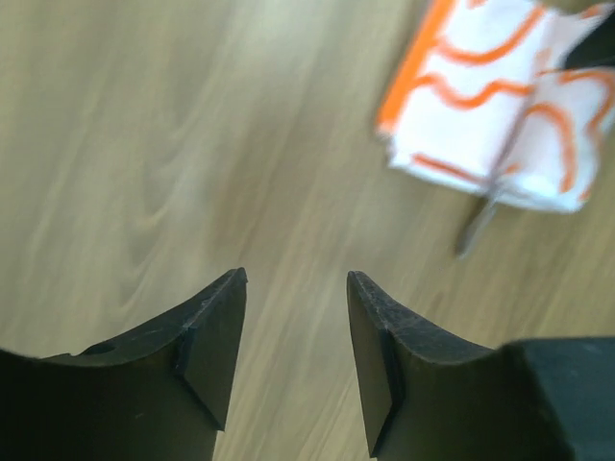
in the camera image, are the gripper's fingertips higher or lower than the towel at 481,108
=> lower
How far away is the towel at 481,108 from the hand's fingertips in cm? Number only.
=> 19.0
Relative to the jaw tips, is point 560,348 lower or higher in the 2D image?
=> lower
